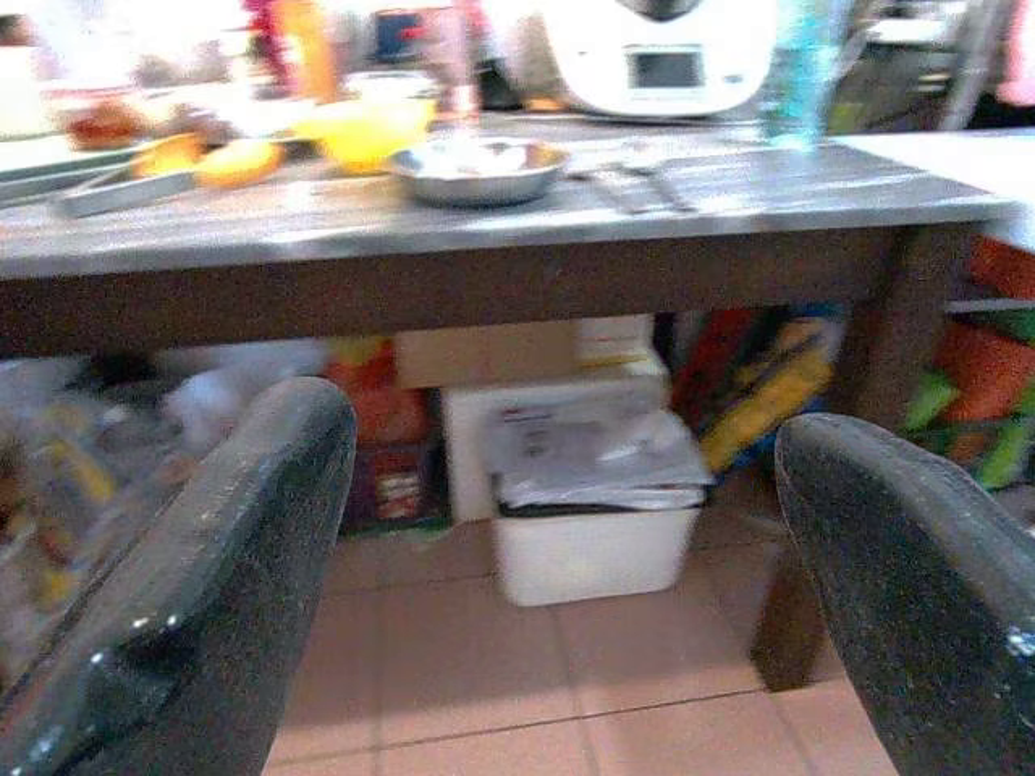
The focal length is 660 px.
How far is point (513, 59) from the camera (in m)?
1.021
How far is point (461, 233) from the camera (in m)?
0.489
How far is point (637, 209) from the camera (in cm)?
53.5
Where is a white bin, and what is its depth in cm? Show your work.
Location: (592, 518)
Edges: (496, 563), (684, 554)
Size in the image = √((684 - 496)² + (563 - 554)²) = 188 px
Physical size ≈ 29.9 cm
Depth = focal length × physical size / size in the image = 660 × 29.9 / 188 = 105.0 cm
